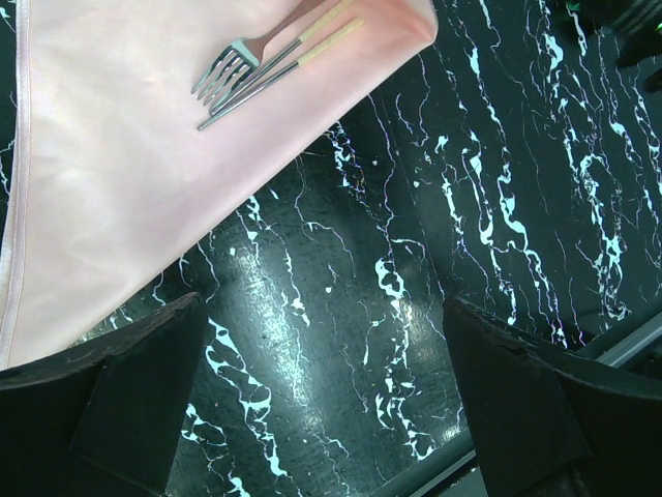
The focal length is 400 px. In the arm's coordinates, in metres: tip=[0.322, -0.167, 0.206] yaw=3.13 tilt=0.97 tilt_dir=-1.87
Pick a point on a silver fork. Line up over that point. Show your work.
Silver fork: at (242, 57)
Where the gripper would land: (235, 285)
Error right in the picture ≈ -0.002 m
Error up in the picture ≈ 0.186 m
Picture right, in the arm's axes = (cos(yaw), sin(yaw)) = (cos(3.13), sin(3.13)) = (-1.000, 0.012)
Picture up, in the arm's axes = (-sin(yaw), cos(yaw)) = (-0.012, -1.000)
Move = error right · picture right + error up · picture up = -0.002 · (-1.000, 0.012) + 0.186 · (-0.012, -1.000) = (0.000, -0.186) m
Target = tip + move = (0.322, -0.167) + (0.000, -0.186) = (0.322, -0.353) m
Length of the move = √(0.000² + (-0.186)²) = 0.186 m
Lined up before moving (within 0.02 m)? 0.186 ≥ 0.02, so no
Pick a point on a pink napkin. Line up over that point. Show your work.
Pink napkin: at (118, 185)
Where the gripper would land: (235, 285)
Error right in the picture ≈ -0.089 m
Error up in the picture ≈ 0.073 m
Picture right, in the arm's axes = (cos(yaw), sin(yaw)) = (cos(3.13), sin(3.13)) = (-1.000, 0.012)
Picture up, in the arm's axes = (-sin(yaw), cos(yaw)) = (-0.012, -1.000)
Move = error right · picture right + error up · picture up = -0.089 · (-1.000, 0.012) + 0.073 · (-0.012, -1.000) = (0.088, -0.074) m
Target = tip + move = (0.322, -0.167) + (0.088, -0.074) = (0.410, -0.241) m
Length of the move = √(0.088² + (-0.074)²) = 0.115 m
Lined up before moving (within 0.02 m)? 0.115 ≥ 0.02, so no
